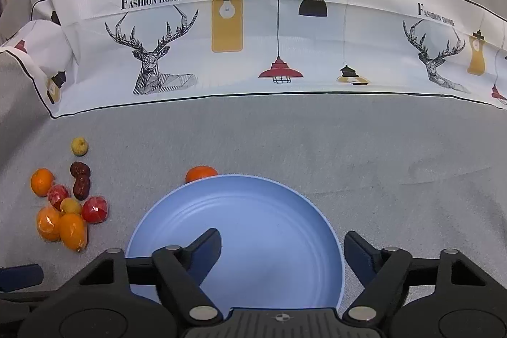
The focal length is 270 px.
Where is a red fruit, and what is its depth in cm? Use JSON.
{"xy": [94, 209], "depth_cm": 24.5}
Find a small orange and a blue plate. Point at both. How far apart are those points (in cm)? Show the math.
Small orange: at (196, 173), depth ≈ 29.4 cm
Blue plate: at (281, 257), depth ≈ 25.1 cm
Difference in the image plane ≈ 12.5 cm
Depth difference = 29.4 − 25.1 = 4.3 cm
Straight-line distance = √(difference in the image plane² + depth difference²) = √(12.5² + 4.3²) = 13.2 cm
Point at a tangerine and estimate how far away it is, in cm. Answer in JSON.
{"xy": [72, 226], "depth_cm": 21.9}
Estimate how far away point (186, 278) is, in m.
0.073
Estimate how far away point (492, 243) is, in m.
0.265
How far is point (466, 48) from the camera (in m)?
0.517
